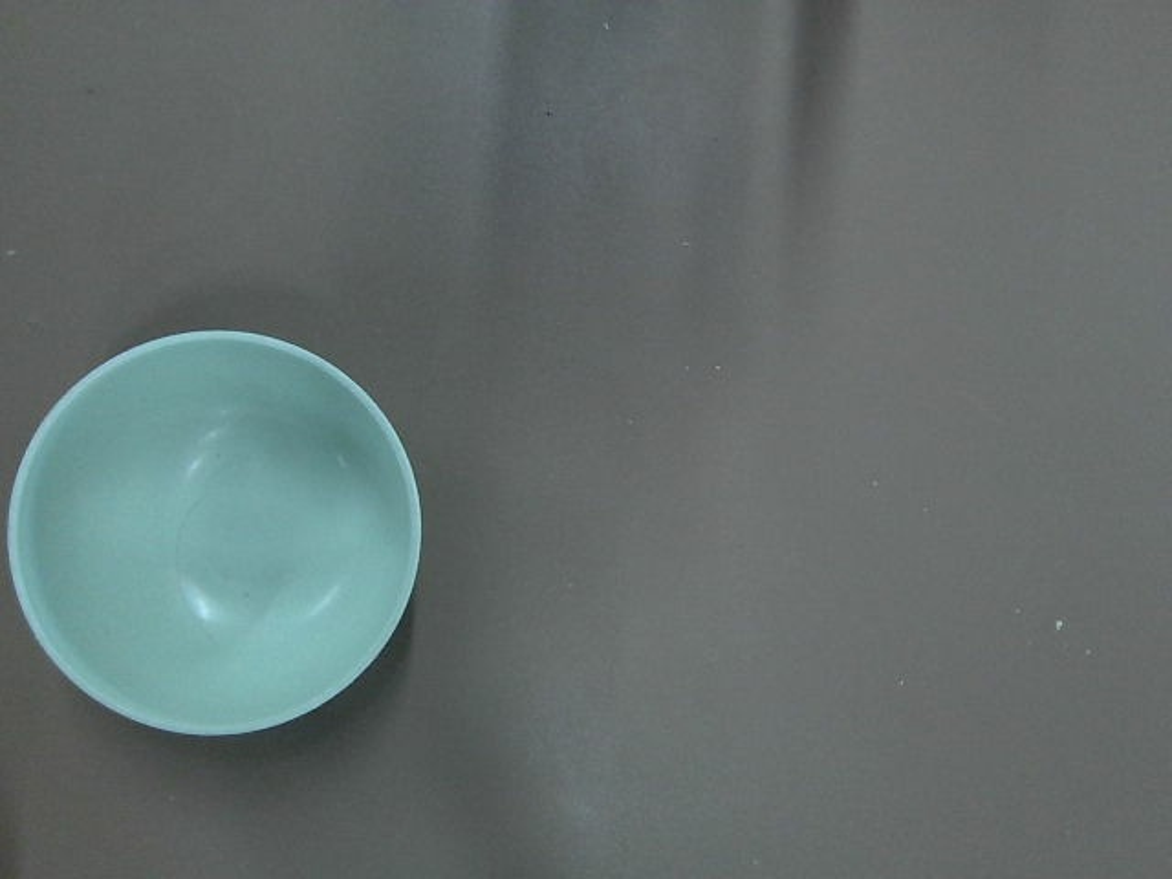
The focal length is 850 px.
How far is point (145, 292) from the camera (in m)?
0.34
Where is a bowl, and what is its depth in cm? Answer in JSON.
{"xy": [213, 513], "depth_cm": 33.1}
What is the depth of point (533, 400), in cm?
34.6
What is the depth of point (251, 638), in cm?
32.8
